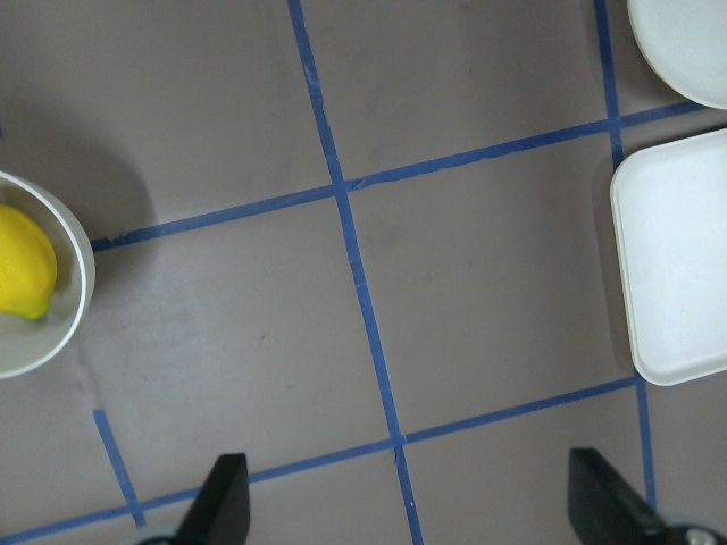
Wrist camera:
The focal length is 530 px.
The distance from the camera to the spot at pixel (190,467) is 0.47 m.
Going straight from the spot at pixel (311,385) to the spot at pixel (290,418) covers 0.04 m.
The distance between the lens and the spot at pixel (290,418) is 0.47 m.
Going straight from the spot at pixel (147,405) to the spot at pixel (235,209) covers 0.19 m.
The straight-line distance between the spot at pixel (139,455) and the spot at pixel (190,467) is 0.05 m.
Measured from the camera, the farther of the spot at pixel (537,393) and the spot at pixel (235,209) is the spot at pixel (537,393).
